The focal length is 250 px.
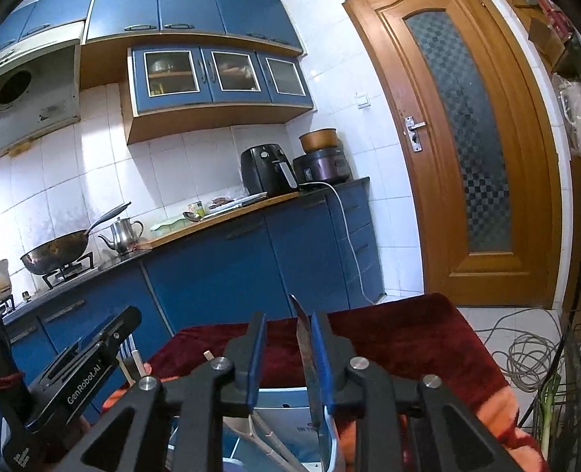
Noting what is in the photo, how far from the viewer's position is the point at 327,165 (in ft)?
4.25

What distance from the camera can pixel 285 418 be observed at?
5.97 inches

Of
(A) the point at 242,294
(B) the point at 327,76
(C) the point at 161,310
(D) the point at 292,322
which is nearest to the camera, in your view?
(D) the point at 292,322

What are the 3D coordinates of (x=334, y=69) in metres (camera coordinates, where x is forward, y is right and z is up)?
(1.256, 0.272, 1.045)

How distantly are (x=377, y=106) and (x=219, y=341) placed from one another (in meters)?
1.35

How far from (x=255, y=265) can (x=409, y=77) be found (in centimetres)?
115.1

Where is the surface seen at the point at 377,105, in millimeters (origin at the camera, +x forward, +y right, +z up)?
(1176, 487, 744)

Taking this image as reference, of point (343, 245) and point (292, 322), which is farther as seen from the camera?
point (343, 245)

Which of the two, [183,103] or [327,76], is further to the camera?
[327,76]

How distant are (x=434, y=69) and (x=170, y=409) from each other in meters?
1.38

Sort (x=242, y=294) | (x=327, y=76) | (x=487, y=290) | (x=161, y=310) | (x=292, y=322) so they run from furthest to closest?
(x=327, y=76) > (x=487, y=290) > (x=242, y=294) > (x=161, y=310) > (x=292, y=322)

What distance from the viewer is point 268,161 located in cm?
116.1

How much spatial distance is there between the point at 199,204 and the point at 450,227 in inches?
50.53

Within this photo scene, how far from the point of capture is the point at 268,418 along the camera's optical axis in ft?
0.51

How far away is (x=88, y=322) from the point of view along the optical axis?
0.48m

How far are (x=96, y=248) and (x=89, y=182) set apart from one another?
1.069 ft

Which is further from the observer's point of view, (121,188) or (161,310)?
(121,188)

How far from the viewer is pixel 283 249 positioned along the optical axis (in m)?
0.97

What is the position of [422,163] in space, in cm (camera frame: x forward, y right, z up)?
(104.6, 65.1, 36.7)

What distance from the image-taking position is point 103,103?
0.86 meters

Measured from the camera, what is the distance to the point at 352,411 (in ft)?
0.20

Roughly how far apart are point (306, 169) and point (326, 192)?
27.3 cm

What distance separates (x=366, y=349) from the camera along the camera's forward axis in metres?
0.30
